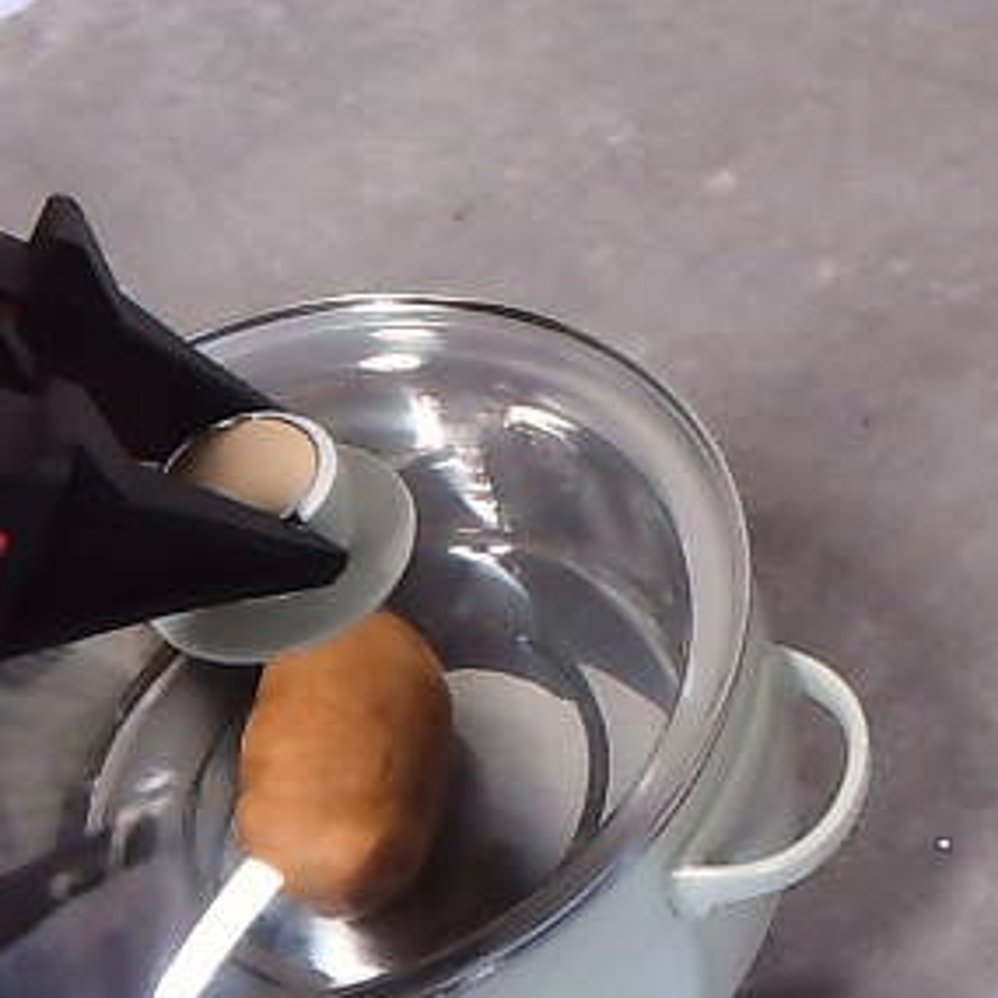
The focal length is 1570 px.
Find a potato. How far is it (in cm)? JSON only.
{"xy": [344, 747], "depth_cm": 43.3}
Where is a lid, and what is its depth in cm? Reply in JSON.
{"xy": [572, 583], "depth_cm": 52.0}
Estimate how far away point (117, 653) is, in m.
0.501
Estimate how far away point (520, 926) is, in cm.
35.4
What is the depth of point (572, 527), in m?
0.503
